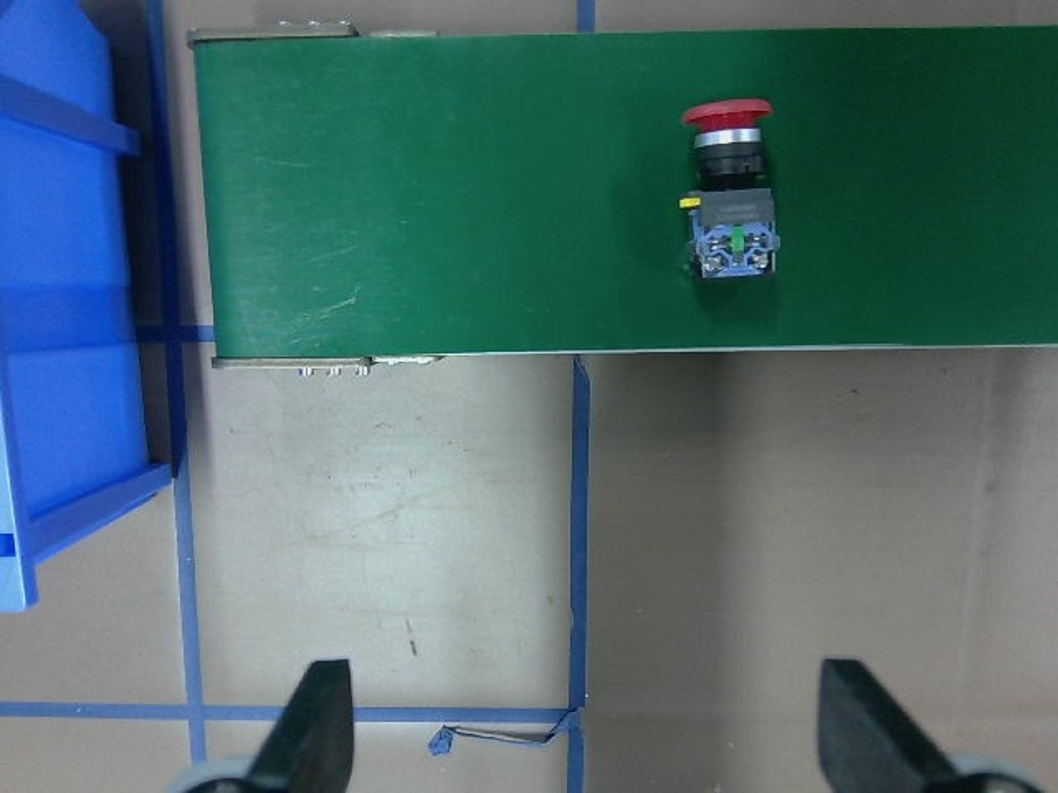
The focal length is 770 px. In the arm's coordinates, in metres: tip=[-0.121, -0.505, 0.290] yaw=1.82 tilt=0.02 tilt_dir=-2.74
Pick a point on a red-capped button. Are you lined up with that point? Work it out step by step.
Red-capped button: at (736, 114)
Where the gripper would land: (560, 449)
Gap right in the image ≈ 0.082 m
Gap up in the image ≈ 0.168 m
Image right, in the arm's axes = (cos(yaw), sin(yaw)) = (cos(1.82), sin(1.82)) = (-0.247, 0.969)
Image up, in the arm's axes = (-sin(yaw), cos(yaw)) = (-0.969, -0.247)
Move = gap right · image right + gap up · image up = 0.082 · (-0.247, 0.969) + 0.168 · (-0.969, -0.247) = (-0.183, 0.038) m
New position = tip + move = (-0.121, -0.505) + (-0.183, 0.038) = (-0.304, -0.467) m
Distance to move = √((-0.183)² + 0.038²) = 0.187 m
Lined up (within 0.02 m)? 0.187 ≥ 0.02, so no
